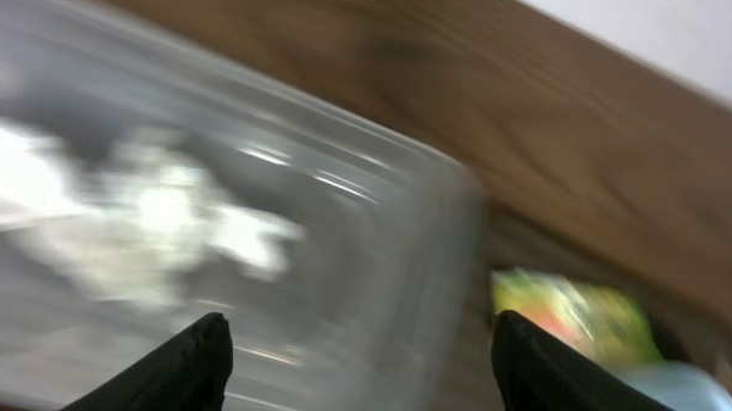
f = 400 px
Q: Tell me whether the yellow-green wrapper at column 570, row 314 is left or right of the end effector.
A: right
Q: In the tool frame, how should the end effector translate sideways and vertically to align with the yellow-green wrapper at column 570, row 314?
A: right: 15.1 cm; down: 12.8 cm
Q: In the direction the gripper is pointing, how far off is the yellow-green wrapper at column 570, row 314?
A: 14.3 cm
